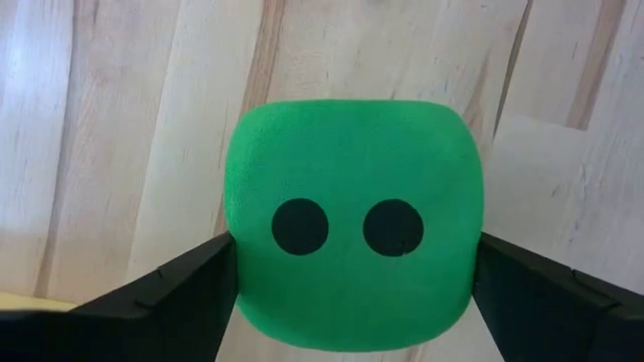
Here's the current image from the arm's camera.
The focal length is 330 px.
(1) For this image, determine the depth of the surface at [178, 311].
Solution: Looks like 6.7 centimetres.
(2) Please determine how far apart the surface at [318, 164] and the surface at [613, 172] are.
Solution: Roughly 16.5 centimetres.
(3) depth of the surface at [599, 233]
Solution: 16.7 centimetres or so.
(4) From the camera's point of view, is the surface at [594, 169] or the surface at [318, 164] farther away?
Solution: That's the surface at [594, 169].
(5) how much further is the surface at [613, 172] than the surface at [368, 210] from the cam
Solution: I'd say 7.1 centimetres.
